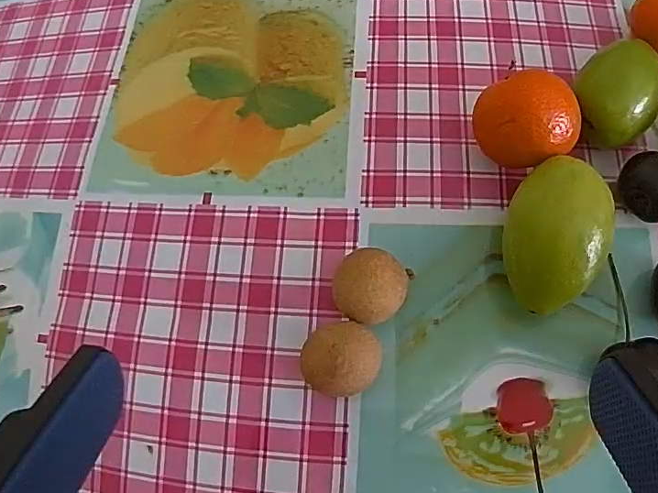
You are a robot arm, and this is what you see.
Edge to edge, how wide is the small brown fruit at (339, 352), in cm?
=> 2.6 centimetres
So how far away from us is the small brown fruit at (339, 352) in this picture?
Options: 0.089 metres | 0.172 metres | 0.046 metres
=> 0.172 metres
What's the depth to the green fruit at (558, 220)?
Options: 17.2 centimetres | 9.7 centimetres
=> 17.2 centimetres
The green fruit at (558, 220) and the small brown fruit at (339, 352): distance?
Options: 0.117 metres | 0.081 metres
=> 0.081 metres
